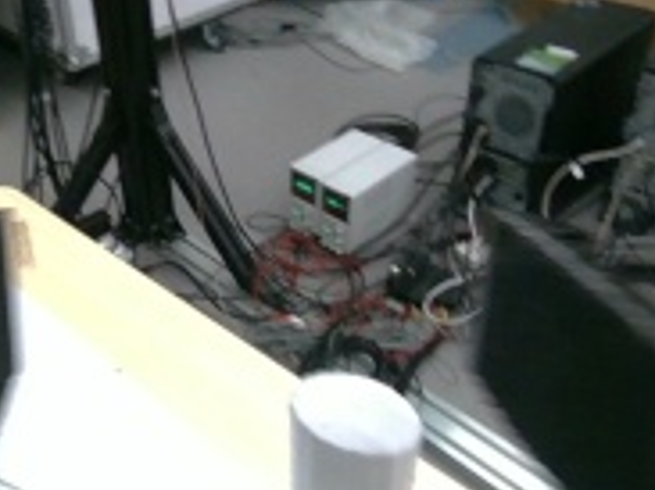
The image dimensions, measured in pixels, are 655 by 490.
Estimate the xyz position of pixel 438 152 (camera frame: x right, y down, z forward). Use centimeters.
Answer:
(25.0, -22.2, 194.2)

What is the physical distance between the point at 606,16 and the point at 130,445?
4.981 ft

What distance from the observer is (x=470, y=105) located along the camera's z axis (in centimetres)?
157.7

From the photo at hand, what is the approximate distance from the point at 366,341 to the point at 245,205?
0.52m

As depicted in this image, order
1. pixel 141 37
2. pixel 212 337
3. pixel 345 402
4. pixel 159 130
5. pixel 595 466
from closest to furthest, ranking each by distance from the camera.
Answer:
pixel 595 466 < pixel 345 402 < pixel 212 337 < pixel 141 37 < pixel 159 130

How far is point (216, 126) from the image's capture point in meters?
2.04

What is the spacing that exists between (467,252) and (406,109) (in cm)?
66.3

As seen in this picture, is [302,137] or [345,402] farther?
[302,137]

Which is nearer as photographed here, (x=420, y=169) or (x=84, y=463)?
(x=84, y=463)

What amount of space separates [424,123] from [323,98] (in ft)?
0.95

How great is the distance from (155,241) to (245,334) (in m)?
0.32

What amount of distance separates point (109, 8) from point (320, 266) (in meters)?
0.63

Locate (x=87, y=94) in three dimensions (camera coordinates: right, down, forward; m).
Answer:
(-0.665, -0.420, 2.080)

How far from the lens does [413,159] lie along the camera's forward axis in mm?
1616

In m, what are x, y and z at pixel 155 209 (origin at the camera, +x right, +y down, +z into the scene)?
(-0.347, -0.072, 1.538)

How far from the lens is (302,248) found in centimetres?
159.2

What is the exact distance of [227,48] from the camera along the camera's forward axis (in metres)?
2.43

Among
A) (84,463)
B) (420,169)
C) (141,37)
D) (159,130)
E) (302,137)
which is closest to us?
(84,463)

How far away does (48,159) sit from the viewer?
1257mm

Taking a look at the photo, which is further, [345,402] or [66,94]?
[66,94]

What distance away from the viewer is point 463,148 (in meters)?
1.62

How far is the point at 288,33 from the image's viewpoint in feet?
8.23

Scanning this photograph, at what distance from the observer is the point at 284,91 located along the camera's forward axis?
2.19 metres
